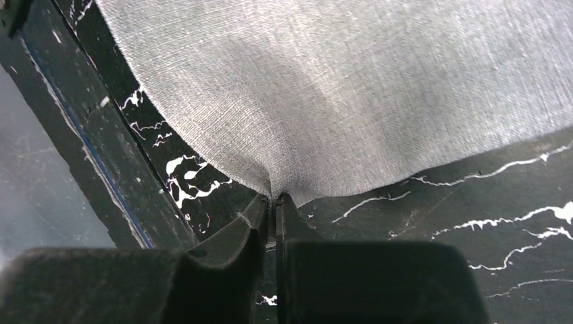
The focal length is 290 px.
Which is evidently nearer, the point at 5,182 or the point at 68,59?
the point at 68,59

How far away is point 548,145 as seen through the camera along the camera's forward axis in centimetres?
13.3

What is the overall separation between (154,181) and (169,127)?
5.9 cm

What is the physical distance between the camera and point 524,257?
0.496 ft

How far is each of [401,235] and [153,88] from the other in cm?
15.8

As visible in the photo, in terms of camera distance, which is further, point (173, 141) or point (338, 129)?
point (173, 141)

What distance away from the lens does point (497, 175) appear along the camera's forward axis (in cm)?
14.5

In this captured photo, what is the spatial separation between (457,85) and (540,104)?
3.2cm

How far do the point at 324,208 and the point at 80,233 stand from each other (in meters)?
0.331

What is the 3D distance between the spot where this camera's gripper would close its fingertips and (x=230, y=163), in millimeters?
28

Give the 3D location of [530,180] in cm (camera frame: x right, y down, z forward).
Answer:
(11.8, 0.8, 14.0)

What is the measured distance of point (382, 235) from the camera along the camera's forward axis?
18.3 cm

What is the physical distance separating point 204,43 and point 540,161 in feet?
0.567

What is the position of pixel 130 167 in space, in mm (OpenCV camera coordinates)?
(-147, 2, 273)

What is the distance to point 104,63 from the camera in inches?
9.69

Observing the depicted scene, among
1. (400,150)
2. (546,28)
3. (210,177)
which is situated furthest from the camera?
(210,177)

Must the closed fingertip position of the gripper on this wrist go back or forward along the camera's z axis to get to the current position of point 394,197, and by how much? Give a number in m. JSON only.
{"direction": "forward", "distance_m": 0.023}

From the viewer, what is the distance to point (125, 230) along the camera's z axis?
30.9 centimetres

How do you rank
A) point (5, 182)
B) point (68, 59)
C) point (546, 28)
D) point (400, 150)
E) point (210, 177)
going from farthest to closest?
point (5, 182), point (68, 59), point (210, 177), point (400, 150), point (546, 28)

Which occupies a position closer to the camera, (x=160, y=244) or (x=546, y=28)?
(x=546, y=28)

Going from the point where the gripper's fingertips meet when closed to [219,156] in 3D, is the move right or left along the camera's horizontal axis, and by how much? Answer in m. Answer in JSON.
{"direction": "left", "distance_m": 0.027}

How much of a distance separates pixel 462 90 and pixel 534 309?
0.128m

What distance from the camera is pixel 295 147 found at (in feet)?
0.520

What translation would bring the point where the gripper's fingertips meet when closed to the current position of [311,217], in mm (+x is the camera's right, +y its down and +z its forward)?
(24, 19, 53)

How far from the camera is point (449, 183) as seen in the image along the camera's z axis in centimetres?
15.7

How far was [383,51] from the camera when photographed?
13.5cm

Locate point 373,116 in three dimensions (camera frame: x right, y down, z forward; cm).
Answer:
(4.4, -2.5, 14.8)
